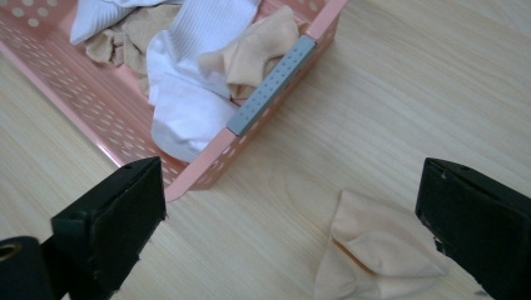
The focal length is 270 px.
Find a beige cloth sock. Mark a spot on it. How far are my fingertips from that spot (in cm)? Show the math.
Where the fingertips would meet: pixel (286, 165), depth: about 11.2 cm
Beige cloth sock: pixel (382, 263), depth: about 19.5 cm
Forward = object depth - fingertip depth = 19.5 - 11.2 = 8.3 cm
Right of the fingertips: about 7.6 cm
Down from the fingertips: about 7.5 cm
Distance = sqrt(forward^2 + right^2 + down^2) = sqrt(8.3^2 + 7.6^2 + 7.5^2) = 13.5 cm
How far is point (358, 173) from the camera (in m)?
0.233
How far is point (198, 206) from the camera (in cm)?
24.9
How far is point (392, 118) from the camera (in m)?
0.238
